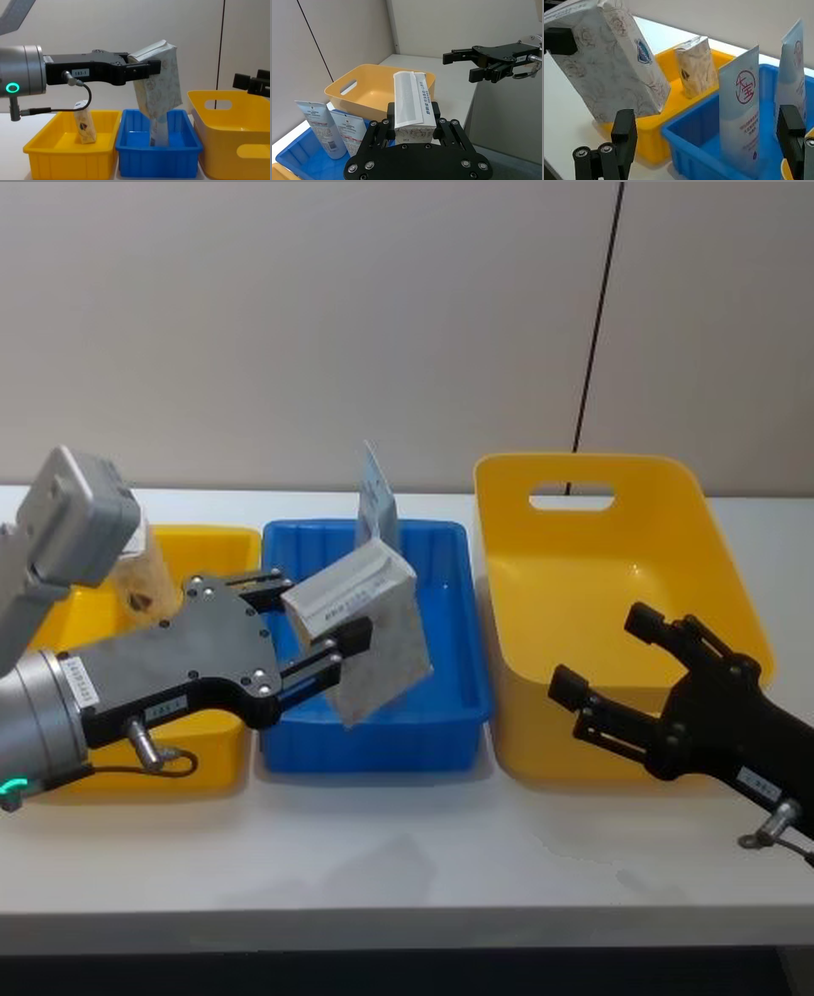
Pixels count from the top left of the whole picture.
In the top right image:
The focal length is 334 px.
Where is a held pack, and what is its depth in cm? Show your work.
Location: (612, 59)
Edge pixels: (569, 80), (644, 39)
Span in pixels = √((644 − 569)² + (80 − 39)²) = 85 px
Physical span ≈ 6.9 cm
Depth = focal length × physical span / span in pixels = 334 × 6.9 / 85 = 27.1 cm
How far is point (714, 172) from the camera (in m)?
0.369
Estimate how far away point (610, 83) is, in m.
0.261
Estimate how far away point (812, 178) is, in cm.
13.5
